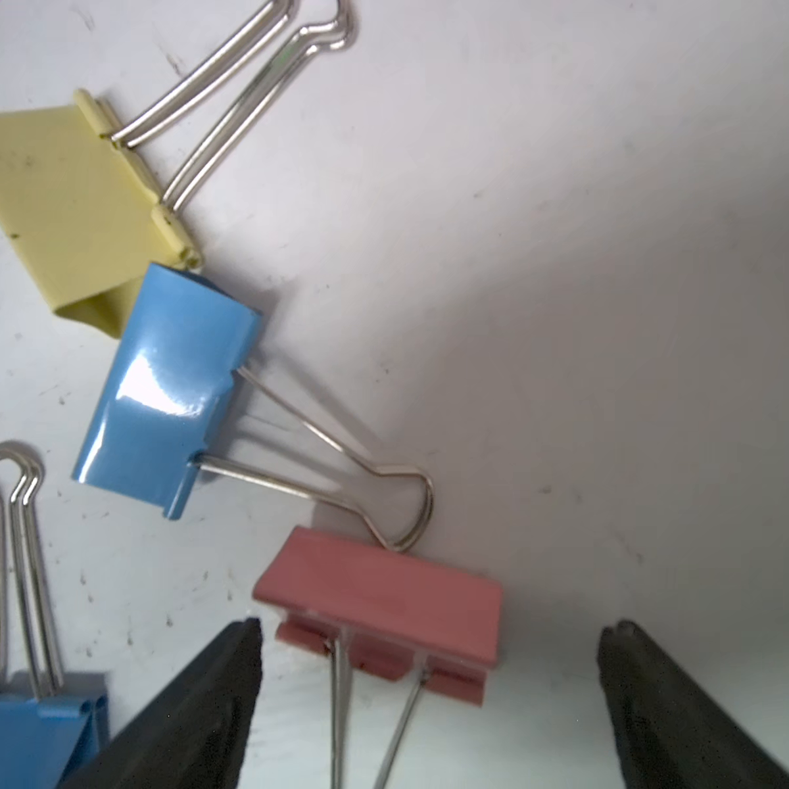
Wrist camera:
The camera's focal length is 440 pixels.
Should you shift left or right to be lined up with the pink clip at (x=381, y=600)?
Should be left.
